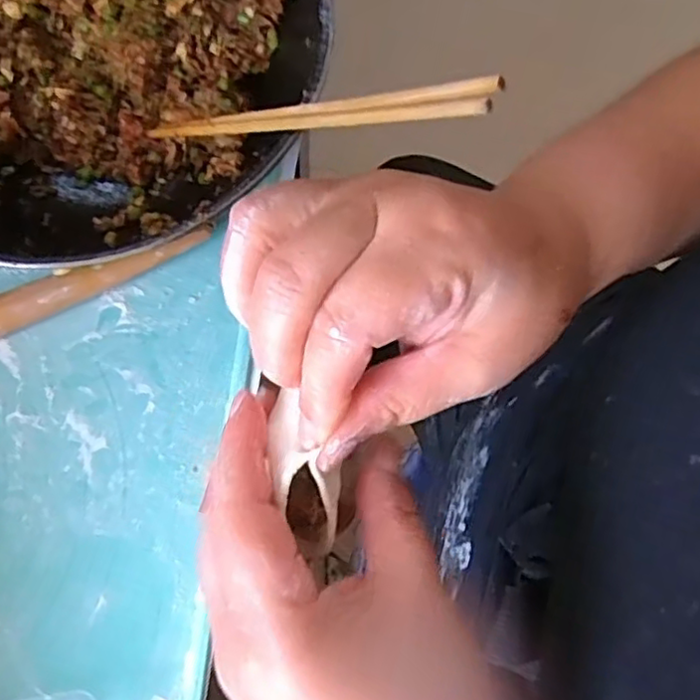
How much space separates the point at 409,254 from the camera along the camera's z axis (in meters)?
0.17

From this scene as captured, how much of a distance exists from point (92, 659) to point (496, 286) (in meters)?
0.34

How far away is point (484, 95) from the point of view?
30.8cm

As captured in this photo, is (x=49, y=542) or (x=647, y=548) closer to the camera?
(x=647, y=548)

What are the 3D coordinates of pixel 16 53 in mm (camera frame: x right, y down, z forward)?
(-229, -203, 433)

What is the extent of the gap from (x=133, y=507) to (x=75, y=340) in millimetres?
122

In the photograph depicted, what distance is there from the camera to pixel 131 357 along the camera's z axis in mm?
434

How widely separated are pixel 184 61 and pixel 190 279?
15.2cm

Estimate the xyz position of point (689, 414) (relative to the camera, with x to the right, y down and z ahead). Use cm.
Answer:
(10.0, 1.9, 20.2)

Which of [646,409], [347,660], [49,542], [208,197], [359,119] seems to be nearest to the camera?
[347,660]

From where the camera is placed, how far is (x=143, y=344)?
43.7cm

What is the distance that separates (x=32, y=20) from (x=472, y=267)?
41.1cm

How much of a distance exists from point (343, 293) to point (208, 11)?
0.36 meters

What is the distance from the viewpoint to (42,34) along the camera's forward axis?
43.9 cm

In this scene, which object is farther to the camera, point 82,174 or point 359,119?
point 82,174

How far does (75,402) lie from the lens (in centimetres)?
42.4

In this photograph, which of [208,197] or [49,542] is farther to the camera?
[208,197]

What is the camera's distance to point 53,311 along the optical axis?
1.395 feet

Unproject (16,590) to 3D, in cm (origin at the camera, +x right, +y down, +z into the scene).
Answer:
(-20.7, 14.9, 39.1)

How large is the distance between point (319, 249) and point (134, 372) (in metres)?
0.30

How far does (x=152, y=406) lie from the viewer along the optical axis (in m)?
0.42

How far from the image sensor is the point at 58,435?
41.6 centimetres

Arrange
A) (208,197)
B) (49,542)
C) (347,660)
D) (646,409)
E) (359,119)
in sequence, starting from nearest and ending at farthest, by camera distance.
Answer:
(347,660), (646,409), (359,119), (49,542), (208,197)
